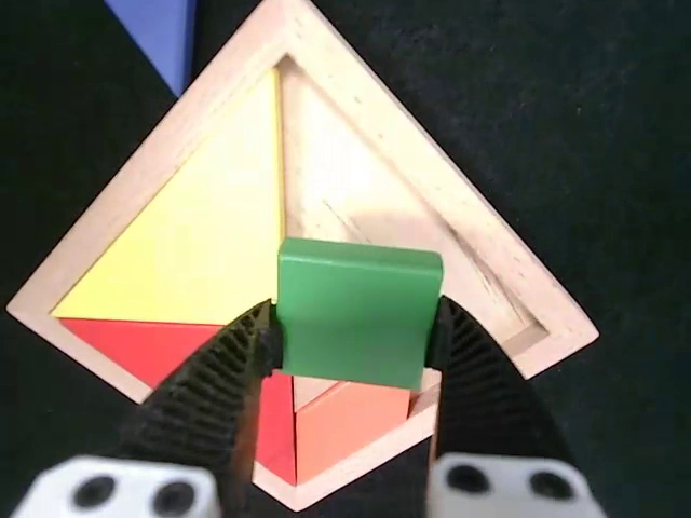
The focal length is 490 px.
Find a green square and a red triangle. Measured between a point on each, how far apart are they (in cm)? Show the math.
Green square: at (358, 313), depth ≈ 11.4 cm
Red triangle: at (163, 345), depth ≈ 15.3 cm
Difference across the image ≈ 6.1 cm
Depth difference = 15.3 − 11.4 = 3.9 cm
Distance = √(difference across the image² + depth difference²) = √(6.1² + 3.9²) = 7.2 cm
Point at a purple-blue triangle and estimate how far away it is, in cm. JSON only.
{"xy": [157, 32], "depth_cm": 11.4}
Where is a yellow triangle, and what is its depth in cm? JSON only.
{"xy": [206, 248], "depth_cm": 13.8}
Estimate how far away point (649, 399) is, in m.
0.164
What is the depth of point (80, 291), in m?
0.145
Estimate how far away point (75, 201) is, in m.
0.139
